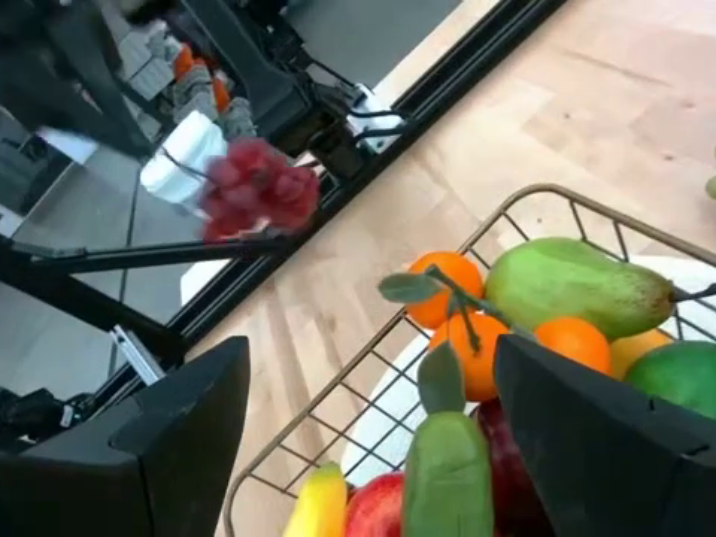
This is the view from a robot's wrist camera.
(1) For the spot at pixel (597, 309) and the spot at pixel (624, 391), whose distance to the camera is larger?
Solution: spot at pixel (597, 309)
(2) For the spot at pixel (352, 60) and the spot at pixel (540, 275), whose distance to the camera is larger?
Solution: spot at pixel (352, 60)
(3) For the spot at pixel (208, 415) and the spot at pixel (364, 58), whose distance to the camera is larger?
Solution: spot at pixel (364, 58)
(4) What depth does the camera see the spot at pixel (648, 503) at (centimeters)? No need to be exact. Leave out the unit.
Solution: 6
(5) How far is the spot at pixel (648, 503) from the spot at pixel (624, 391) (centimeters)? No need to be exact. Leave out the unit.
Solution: 2
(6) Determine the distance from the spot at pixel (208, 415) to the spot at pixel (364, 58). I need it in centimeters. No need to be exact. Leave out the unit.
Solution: 298
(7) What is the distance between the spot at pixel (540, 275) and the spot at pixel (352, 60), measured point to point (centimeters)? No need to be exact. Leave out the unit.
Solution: 292
